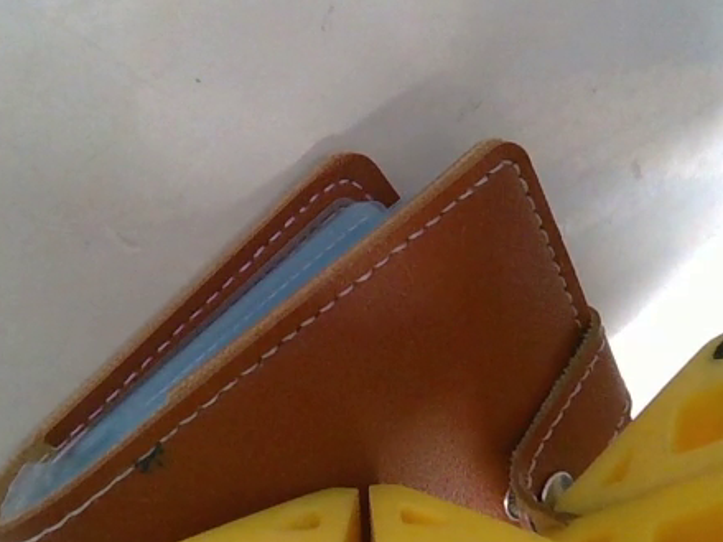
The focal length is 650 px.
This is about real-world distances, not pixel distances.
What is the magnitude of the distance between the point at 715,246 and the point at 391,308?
91 millimetres

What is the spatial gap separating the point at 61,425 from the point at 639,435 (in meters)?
0.079

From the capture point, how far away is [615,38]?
0.379 ft

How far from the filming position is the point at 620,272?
12.7cm

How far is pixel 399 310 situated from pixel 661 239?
0.241 ft

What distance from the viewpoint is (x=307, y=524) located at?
0.256ft

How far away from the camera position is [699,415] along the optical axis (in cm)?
9.0

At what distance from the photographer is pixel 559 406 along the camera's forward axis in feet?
0.327

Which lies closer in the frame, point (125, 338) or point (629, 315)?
point (125, 338)

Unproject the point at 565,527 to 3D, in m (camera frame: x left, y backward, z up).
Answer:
(-0.029, -0.093, -0.037)

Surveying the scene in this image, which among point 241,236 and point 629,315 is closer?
point 241,236

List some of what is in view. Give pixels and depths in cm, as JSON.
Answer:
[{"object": "card holder", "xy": [364, 356], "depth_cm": 8.3}]

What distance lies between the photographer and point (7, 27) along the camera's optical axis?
7.3 cm

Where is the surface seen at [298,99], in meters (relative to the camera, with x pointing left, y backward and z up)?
(0.009, -0.091, 0.024)

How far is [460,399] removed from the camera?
92 mm

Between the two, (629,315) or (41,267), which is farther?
(629,315)

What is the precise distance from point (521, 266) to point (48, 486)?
0.222ft

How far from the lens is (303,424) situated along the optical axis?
0.080 meters
